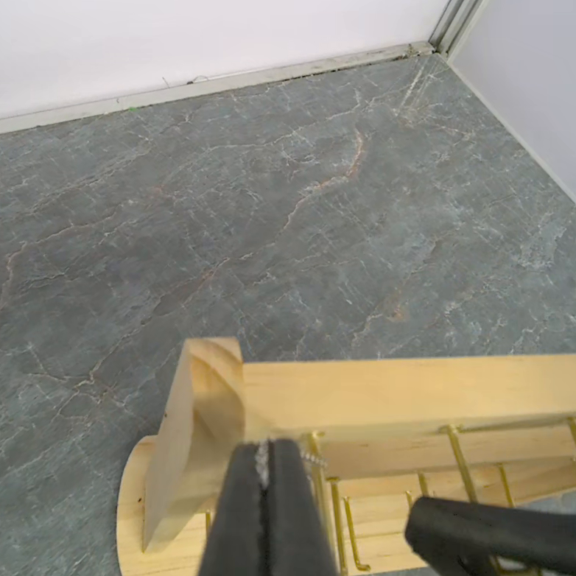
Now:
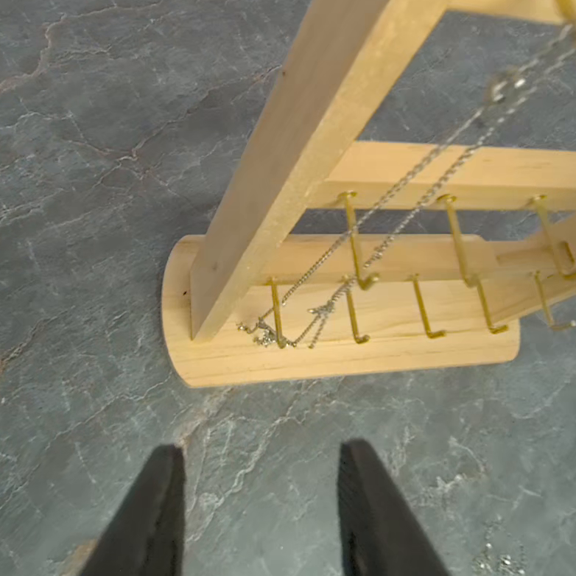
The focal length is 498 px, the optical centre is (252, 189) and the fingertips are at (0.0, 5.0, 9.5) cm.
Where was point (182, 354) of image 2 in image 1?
[132, 569]
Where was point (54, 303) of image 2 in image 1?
[14, 557]
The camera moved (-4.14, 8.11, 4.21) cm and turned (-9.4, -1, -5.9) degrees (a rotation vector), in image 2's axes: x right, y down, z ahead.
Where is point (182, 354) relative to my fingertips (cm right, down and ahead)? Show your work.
Match in image 1: (132, 569)
Lens distortion: small, but non-square pixels can throw off triangulation
Depth by eye: about 29.0 cm
Right of the camera: about -4.1 cm
Down from the camera: about 9.0 cm
From the fingertips = (right, down, depth) - fingertips = (-4.1, 9.0, 29.0) - (0.0, 5.0, 9.5) = (-4.1, 4.0, 19.5) cm
Between the fingers? no
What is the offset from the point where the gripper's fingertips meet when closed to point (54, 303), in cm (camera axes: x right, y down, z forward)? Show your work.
Match in image 1: (14, 557)
Lens distortion: small, but non-square pixels can throw off triangulation
Depth by eye: about 29.7 cm
Right of the camera: about -11.9 cm
Down from the camera: about 6.4 cm
From the fingertips = (right, down, depth) - fingertips = (-11.9, 6.4, 29.7) - (0.0, 5.0, 9.5) = (-11.9, 1.4, 20.2) cm
Between the fingers? no
